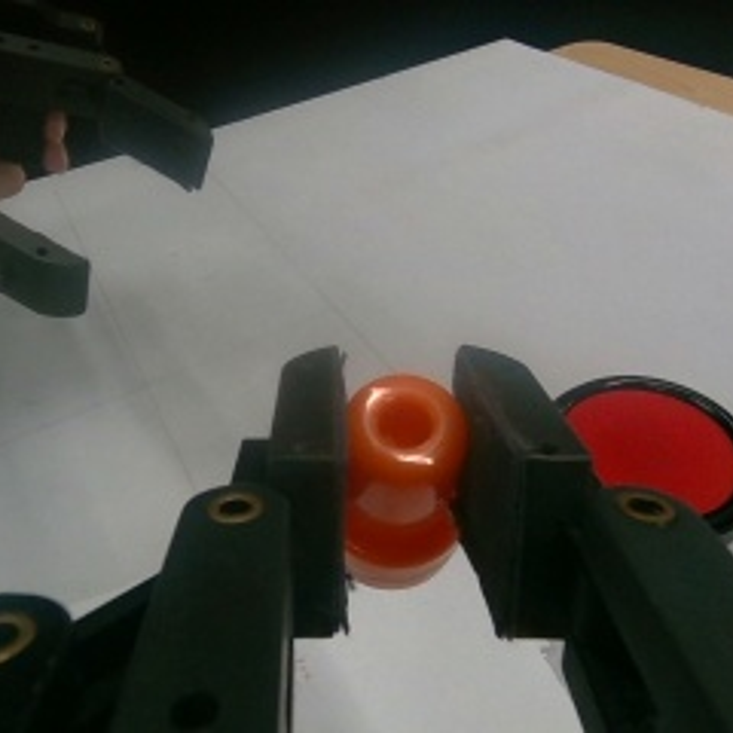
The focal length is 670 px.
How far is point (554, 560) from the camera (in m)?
0.07
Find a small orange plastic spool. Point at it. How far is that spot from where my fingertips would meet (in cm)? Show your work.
Where the fingertips would meet: pixel (393, 404), depth ≈ 11.2 cm
Small orange plastic spool: pixel (407, 426), depth ≈ 9.0 cm
Forward = object depth − fingertip depth = 9.0 − 11.2 = -2.2 cm
Right of the fingertips ≈ 0.0 cm
Down from the fingertips ≈ 0.2 cm
Straight-line distance = √(forward² + right² + down²) = √((-2.2)² + 0.0² + 0.2²) = 2.2 cm
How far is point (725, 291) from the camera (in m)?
0.29
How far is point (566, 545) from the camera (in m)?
0.07
